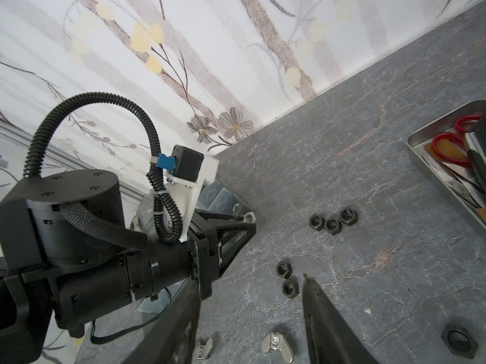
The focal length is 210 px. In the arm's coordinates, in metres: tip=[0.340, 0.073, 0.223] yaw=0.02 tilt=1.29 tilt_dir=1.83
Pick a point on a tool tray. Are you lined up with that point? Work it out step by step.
Tool tray: pixel (480, 106)
Where the gripper would land if it went straight down: (377, 337)
Gap right in the image ≈ 0.194 m
Gap up in the image ≈ 0.186 m
Image right, in the arm's axes = (cos(yaw), sin(yaw)) = (cos(0.02), sin(0.02)) = (1.000, 0.020)
Image up, in the arm's axes = (-sin(yaw), cos(yaw)) = (-0.020, 1.000)
Move = gap right × image right + gap up × image up = 0.194 × (1.000, 0.020) + 0.186 × (-0.020, 1.000) = (0.190, 0.190) m
New position = tip + move = (0.340, 0.073) + (0.190, 0.190) = (0.530, 0.263) m
Distance to move = √(0.190² + 0.190²) = 0.269 m
Lined up (within 0.02 m)? 0.269 ≥ 0.02, so no
